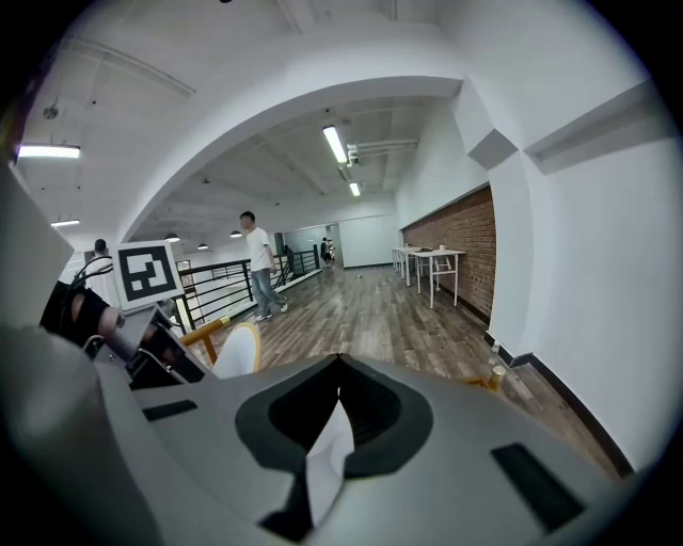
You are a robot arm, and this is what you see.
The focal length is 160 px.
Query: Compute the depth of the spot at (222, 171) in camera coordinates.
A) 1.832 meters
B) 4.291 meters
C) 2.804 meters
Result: C)
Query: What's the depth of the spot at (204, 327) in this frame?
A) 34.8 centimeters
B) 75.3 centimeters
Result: A)
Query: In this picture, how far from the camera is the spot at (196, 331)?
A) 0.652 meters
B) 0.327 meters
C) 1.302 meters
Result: B)
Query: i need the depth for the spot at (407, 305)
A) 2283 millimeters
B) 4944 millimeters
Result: A)
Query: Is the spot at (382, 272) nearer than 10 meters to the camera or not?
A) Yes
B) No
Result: A)
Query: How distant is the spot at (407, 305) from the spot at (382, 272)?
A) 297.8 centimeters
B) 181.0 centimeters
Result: A)
